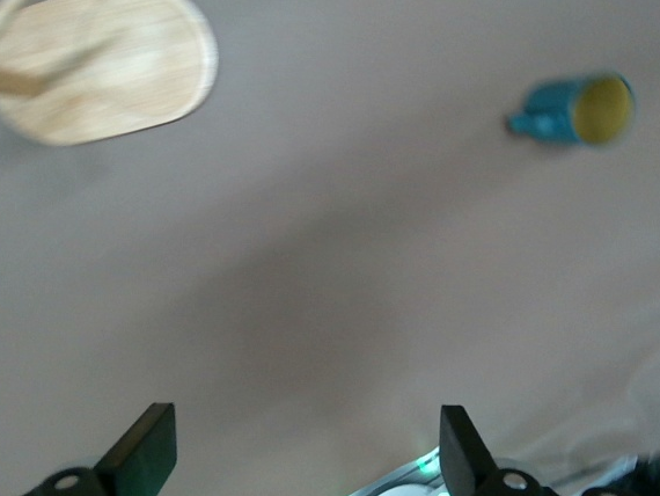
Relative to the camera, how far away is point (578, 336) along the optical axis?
26.77 inches

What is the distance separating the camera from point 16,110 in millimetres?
449

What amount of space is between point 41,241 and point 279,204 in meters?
0.264

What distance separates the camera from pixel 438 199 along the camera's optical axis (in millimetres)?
572

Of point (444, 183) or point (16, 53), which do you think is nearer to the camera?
point (16, 53)

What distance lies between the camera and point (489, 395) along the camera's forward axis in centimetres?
67.7

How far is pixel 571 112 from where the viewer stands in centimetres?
47.4

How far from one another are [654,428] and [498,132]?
61.9cm

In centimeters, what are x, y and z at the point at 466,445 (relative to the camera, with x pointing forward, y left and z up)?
(12.1, -3.7, -5.4)

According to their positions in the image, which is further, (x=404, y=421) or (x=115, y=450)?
(x=404, y=421)

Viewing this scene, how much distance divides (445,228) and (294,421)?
0.333m

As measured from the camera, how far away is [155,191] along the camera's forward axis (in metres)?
0.502

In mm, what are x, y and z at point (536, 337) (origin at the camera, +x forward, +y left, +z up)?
(665, -310, -134)

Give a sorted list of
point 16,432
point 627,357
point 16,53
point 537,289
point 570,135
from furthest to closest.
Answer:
point 627,357 → point 537,289 → point 16,432 → point 570,135 → point 16,53

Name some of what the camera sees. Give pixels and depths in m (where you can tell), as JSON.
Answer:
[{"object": "rack", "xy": [104, 59], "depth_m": 0.449}, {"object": "cup", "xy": [577, 110]}]

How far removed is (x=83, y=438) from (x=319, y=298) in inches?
13.50

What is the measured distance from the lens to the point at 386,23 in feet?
1.639

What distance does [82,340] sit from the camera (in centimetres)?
53.2
